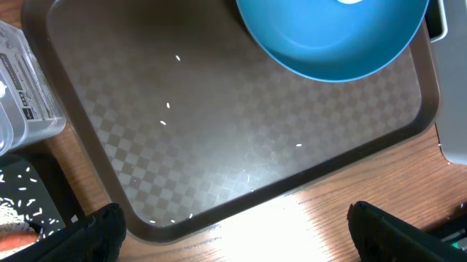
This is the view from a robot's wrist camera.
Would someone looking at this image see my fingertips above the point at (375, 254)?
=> Yep
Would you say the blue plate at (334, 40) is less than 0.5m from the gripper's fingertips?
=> Yep
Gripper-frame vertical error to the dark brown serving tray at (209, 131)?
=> 0.047m down
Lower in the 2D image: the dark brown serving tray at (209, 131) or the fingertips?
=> The fingertips
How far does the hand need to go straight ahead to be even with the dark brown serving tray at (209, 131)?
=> 0.173m
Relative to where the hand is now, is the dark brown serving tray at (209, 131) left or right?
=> Left
